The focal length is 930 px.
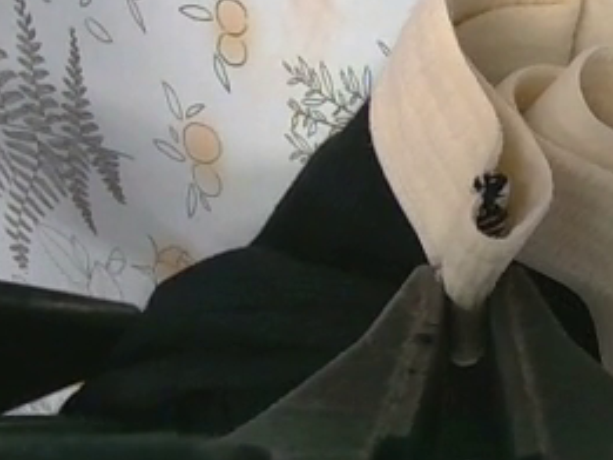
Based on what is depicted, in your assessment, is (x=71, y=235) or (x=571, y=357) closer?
(x=571, y=357)

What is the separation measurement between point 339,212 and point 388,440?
0.104m

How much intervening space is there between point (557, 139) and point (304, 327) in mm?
66

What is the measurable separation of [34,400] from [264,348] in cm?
6.6

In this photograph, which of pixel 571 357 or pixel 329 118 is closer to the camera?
pixel 571 357

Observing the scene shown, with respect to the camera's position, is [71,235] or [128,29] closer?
[128,29]

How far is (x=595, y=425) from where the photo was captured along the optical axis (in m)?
0.082

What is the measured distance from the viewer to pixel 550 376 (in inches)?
3.74

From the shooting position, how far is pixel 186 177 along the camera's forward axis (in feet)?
0.813

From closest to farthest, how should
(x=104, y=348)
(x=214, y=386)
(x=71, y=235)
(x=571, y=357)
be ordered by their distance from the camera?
(x=571, y=357) < (x=214, y=386) < (x=104, y=348) < (x=71, y=235)

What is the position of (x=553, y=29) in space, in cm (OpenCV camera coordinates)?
(4.2, -3.5, 15.4)

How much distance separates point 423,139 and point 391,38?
0.190 ft

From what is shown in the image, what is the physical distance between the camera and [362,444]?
0.265ft

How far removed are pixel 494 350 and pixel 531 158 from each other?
1.28 inches

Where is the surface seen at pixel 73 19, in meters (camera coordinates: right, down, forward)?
(-0.060, -0.055, 0.253)

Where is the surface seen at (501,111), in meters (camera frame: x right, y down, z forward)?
(0.029, -0.017, 0.134)

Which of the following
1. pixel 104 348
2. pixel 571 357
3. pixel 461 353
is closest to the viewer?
pixel 571 357

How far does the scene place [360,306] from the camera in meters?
0.172

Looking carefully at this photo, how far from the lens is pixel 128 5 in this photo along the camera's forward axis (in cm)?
23.7

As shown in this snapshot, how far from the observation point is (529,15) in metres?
0.154

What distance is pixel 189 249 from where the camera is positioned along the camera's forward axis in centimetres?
25.9

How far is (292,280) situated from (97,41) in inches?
3.98

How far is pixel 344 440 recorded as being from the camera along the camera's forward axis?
0.082 meters
